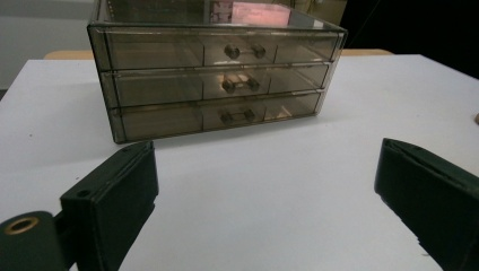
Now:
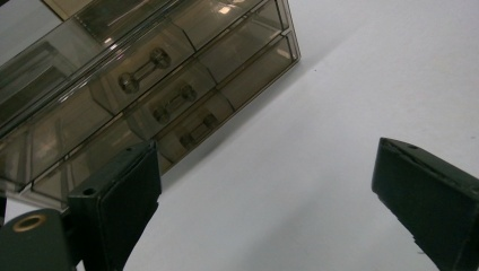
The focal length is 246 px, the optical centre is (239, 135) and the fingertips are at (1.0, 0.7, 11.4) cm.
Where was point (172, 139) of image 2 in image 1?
[214, 113]
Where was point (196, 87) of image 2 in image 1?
[257, 85]
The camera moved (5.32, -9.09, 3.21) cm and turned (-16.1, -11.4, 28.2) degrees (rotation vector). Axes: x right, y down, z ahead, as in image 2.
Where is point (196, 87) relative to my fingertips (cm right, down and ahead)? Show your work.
Match in image 1: (257, 85)
Lens distortion: small
With the camera's turn undone = (257, 85) rotated by (16.1, 11.4, -28.2) degrees = (262, -9)
Disparity in y = -9 - 87 = -96 px
Pixels from centre = -9 - 135 = -144 px
Depth = (focal length * move down - pixels from centre * move ahead) / disparity = (246 * (-9.09) - (-144) * 3.21) / (-96) = (-2236.14 - (-462.24)) / (-96) = -1773.9 / (-96) = 18.5 cm
Right of the camera = (x - centre x) * depth / focal length = (196 - 239) * 18.5 / 246 = -3.2 cm
Down from the camera = (y - centre y) * depth / focal length = (87 - 135) * 18.5 / 246 = -3.6 cm
From the fingertips = (right, down, depth) - fingertips = (-3.2, -3.6, 18.5) - (1.0, 0.7, 11.4) = (-4.2, -4.3, 7.1) cm
Between the fingers? no
